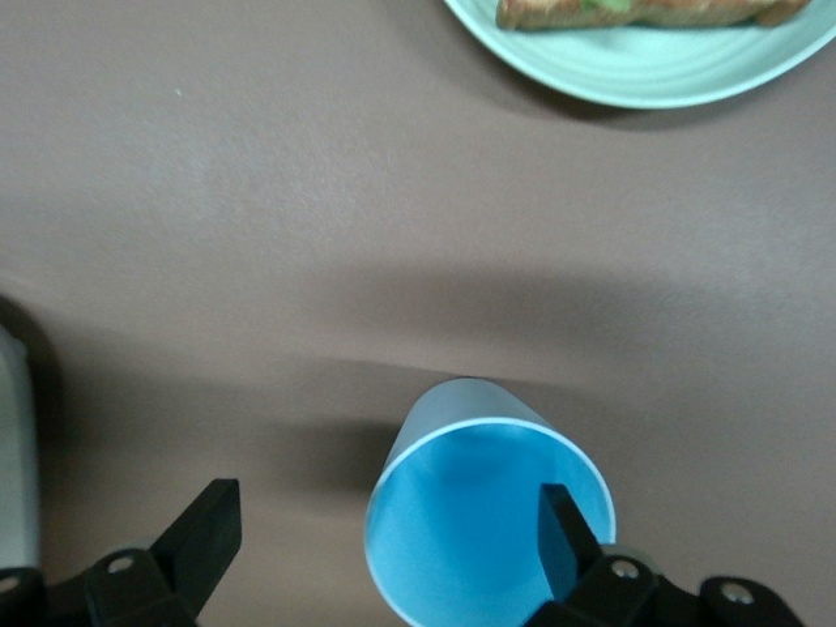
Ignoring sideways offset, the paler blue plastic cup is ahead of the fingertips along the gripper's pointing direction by 4.7 centimeters.
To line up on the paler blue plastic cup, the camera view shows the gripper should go down.
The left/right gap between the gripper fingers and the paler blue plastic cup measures 2.3 centimeters to the right.
